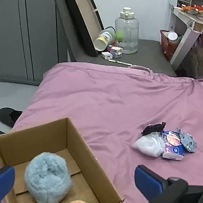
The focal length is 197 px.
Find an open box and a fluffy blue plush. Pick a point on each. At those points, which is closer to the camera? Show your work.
Open box: at (80, 155), depth ≈ 38.6 cm
Fluffy blue plush: at (48, 182), depth ≈ 32.4 cm
Comparison: 32.4 < 38.6
Answer: fluffy blue plush
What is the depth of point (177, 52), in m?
0.759
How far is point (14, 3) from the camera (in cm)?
113.1
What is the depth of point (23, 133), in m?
0.370
